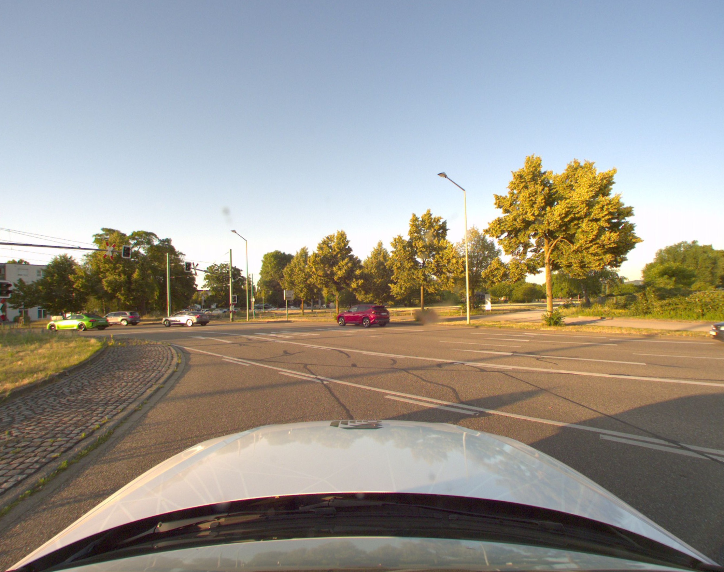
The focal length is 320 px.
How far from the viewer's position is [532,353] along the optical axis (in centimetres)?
975

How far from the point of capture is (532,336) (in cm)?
1502

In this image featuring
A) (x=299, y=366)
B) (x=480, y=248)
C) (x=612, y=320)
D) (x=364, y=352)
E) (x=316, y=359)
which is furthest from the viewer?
(x=480, y=248)

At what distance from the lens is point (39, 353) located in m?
9.12

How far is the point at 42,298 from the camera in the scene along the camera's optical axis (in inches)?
1674

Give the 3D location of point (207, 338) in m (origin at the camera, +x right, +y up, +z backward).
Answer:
(-7.97, -2.66, -15.93)

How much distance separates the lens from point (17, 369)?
6709mm

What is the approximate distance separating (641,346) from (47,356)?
18852 millimetres

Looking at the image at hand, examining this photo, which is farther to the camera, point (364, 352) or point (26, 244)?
point (26, 244)

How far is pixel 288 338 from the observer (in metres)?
15.2

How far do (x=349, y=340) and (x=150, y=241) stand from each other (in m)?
45.6

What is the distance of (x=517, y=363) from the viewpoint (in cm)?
810

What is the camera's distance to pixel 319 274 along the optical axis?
3143 cm

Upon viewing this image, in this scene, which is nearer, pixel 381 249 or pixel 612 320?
pixel 612 320

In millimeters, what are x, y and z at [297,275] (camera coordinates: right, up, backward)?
(-9706, 1460, -47021)

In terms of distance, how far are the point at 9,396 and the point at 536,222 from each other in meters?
21.9

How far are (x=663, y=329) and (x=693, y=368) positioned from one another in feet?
38.2

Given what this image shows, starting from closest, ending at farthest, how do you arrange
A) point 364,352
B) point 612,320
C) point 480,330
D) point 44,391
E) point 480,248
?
point 44,391
point 364,352
point 480,330
point 612,320
point 480,248

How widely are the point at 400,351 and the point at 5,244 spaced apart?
2331 cm

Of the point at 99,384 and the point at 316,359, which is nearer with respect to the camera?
the point at 99,384

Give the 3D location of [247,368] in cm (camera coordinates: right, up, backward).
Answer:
(-280, -199, -750)

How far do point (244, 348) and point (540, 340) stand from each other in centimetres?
1177

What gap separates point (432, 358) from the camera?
889 centimetres
